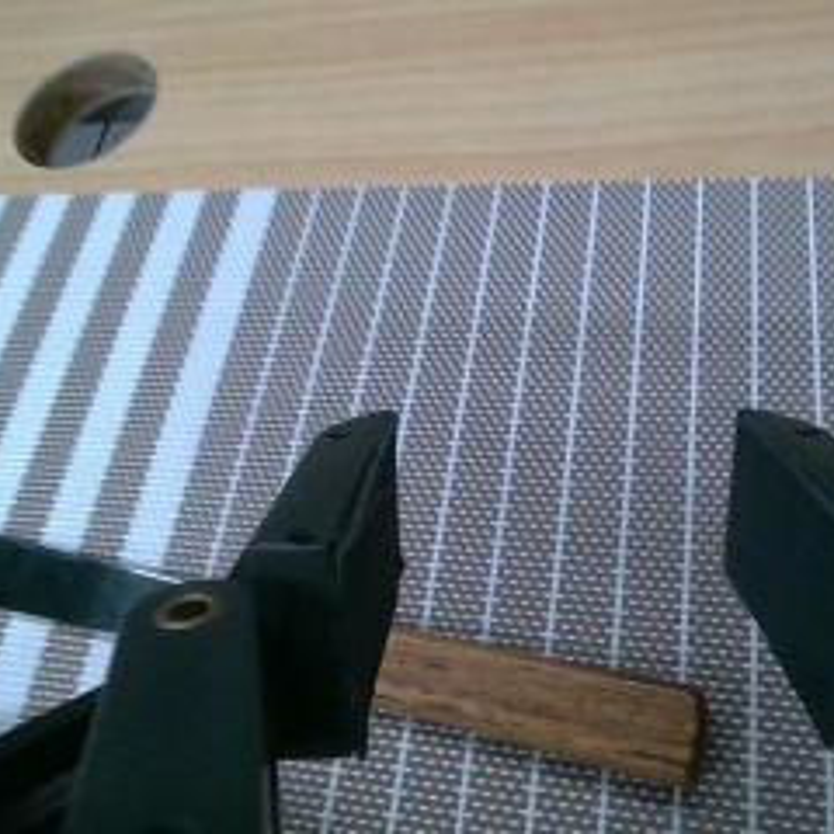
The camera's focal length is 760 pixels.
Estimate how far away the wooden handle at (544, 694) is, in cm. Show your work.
Actual span ≈ 1.5 cm
Edge pixels: (533, 745), (553, 660)
Apparent span = sqrt((553 - 533)^2 + (745 - 660)^2) = 87 px
Depth = focal length * actual span / apparent span = 760 * 1.5 / 87 = 13.1 cm
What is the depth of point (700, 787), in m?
0.133
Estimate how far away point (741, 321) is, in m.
0.170
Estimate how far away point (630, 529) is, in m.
0.155
